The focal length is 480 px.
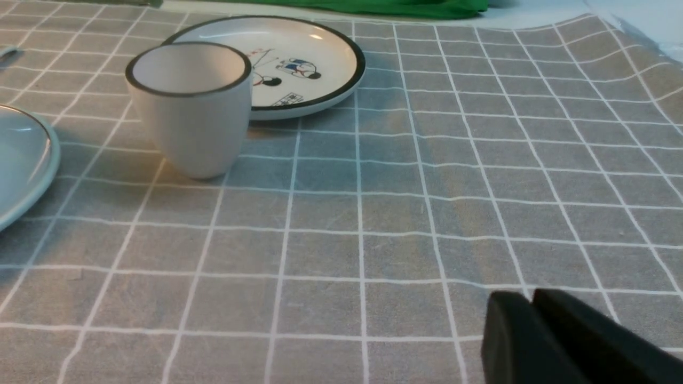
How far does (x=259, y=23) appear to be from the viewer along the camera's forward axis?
0.495m

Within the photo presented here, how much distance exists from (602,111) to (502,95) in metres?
0.086

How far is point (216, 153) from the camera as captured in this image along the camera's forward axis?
31.8 centimetres

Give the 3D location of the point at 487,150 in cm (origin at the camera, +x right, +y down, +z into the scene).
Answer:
(10.6, -3.9, 37.4)

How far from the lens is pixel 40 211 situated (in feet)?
0.985

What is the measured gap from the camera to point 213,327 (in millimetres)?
247

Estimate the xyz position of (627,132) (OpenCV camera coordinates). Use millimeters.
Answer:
(229, -57, 403)

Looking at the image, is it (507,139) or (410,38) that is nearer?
(507,139)

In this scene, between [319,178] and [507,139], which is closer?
[319,178]

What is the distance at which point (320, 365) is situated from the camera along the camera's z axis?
234 mm

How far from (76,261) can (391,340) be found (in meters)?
0.181

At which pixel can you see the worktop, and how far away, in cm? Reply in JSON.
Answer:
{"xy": [373, 213], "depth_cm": 31.6}

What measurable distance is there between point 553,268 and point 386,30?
13.47 inches

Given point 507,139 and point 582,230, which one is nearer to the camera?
point 582,230

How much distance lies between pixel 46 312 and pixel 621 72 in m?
0.511

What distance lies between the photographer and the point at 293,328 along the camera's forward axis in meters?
0.249

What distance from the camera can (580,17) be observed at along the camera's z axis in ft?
1.831

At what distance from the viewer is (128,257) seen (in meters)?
0.277
